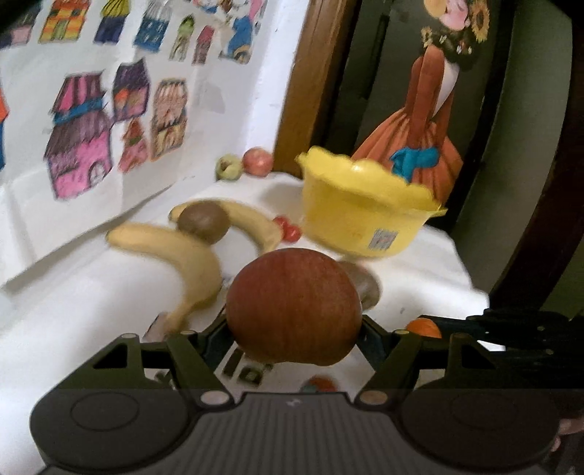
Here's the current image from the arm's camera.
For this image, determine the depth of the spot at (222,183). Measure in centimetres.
Its depth is about 48.7 centimetres.

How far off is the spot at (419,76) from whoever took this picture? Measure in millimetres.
That's 711 millimetres.

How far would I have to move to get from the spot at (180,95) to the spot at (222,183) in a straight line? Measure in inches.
Around 8.4 inches.

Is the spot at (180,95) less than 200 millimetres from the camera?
no

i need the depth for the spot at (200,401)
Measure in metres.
0.058 metres.

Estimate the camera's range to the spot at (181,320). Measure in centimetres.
Around 19.7 centimetres.

